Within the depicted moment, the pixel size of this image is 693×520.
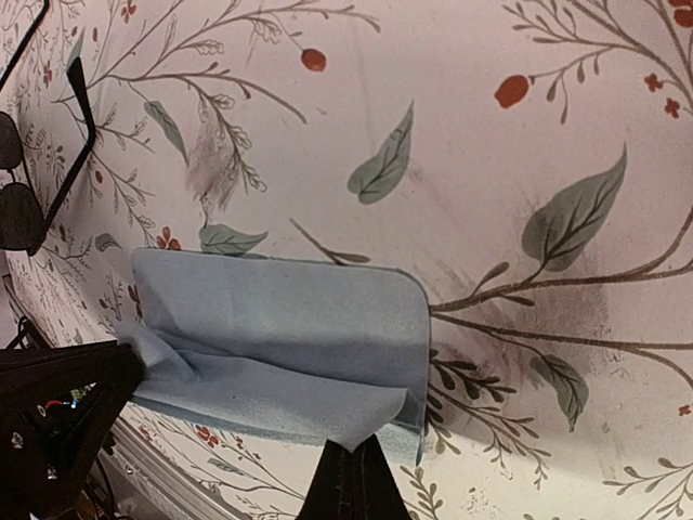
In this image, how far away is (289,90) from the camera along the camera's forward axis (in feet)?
0.30

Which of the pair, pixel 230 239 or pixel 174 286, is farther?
pixel 174 286

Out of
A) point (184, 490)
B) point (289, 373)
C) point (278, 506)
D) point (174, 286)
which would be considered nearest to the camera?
point (289, 373)

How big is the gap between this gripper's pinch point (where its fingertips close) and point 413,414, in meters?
0.02

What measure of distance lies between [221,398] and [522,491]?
10.9 cm

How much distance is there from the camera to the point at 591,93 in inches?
2.35

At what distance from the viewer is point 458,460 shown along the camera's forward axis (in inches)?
3.98

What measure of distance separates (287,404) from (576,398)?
0.275 feet

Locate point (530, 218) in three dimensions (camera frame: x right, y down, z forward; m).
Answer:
(0.040, -0.009, 0.074)

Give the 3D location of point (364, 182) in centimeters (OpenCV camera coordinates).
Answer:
(0.4, -1.8, 8.9)

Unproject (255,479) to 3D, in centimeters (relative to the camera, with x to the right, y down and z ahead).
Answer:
(-4.8, 11.3, 16.1)

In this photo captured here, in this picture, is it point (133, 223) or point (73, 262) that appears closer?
point (133, 223)

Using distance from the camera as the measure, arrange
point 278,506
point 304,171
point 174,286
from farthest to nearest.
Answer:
1. point 278,506
2. point 174,286
3. point 304,171

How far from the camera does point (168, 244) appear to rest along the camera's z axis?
0.437 feet

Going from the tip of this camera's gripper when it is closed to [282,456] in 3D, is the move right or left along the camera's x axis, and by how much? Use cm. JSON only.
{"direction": "left", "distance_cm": 3.0}

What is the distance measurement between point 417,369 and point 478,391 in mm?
18

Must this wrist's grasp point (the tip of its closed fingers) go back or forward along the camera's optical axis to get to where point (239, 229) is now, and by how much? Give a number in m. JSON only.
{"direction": "forward", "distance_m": 0.020}

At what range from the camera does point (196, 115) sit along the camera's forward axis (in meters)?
0.11

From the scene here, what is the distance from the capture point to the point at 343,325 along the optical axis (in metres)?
0.10

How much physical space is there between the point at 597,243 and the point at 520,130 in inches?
1.17

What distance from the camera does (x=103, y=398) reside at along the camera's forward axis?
121 mm

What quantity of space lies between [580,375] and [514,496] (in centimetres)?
5.2

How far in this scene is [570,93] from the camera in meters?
0.06

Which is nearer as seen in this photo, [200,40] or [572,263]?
[572,263]

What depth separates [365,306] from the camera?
10.0 cm

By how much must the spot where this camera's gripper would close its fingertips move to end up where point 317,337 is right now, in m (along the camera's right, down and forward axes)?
(-0.011, -0.028, 0.017)
